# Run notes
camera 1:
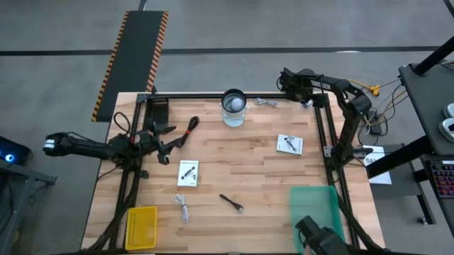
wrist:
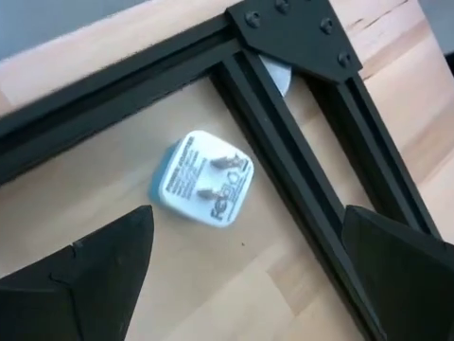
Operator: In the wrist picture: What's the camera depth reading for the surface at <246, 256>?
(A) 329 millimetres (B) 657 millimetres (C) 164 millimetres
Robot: C
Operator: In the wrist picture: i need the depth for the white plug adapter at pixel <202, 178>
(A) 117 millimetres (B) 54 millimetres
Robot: A
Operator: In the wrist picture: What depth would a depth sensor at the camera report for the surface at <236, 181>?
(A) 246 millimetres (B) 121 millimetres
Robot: B
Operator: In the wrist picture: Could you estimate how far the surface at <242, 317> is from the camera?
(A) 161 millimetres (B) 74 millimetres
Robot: A
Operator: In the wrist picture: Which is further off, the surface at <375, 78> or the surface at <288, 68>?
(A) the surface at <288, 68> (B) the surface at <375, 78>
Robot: B
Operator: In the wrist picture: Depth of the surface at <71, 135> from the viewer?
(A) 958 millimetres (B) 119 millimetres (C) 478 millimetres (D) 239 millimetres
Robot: B
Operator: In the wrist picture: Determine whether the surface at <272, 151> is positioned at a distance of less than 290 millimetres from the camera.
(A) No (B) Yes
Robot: B
